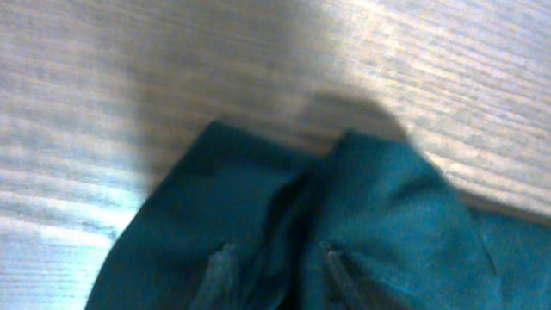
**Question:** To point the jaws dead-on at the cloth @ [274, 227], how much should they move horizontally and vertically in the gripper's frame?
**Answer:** Left by 1mm, down by 24mm

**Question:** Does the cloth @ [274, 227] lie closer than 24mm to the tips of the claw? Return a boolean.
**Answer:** False

